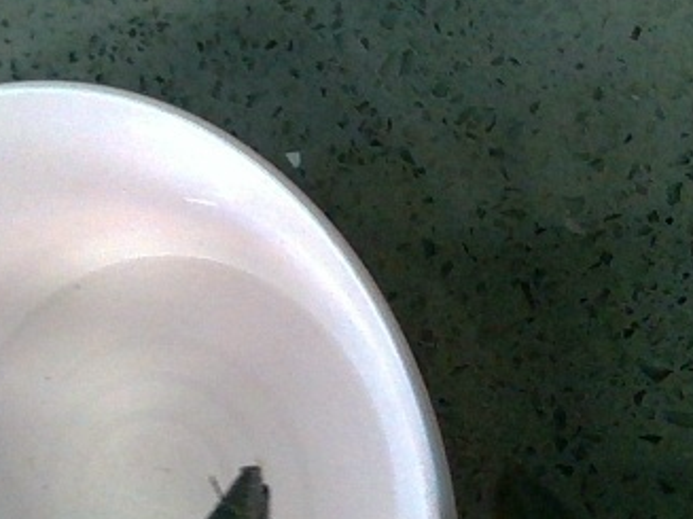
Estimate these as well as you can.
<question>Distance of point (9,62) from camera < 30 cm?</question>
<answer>Yes.</answer>
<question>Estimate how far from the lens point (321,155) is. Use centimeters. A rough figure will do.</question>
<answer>About 14 cm.</answer>
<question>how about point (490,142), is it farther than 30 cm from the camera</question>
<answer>No.</answer>
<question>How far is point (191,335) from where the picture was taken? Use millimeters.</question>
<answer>About 140 mm.</answer>
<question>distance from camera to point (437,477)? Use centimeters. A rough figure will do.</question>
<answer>About 8 cm.</answer>
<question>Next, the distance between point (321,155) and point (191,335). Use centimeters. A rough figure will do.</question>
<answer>About 4 cm.</answer>
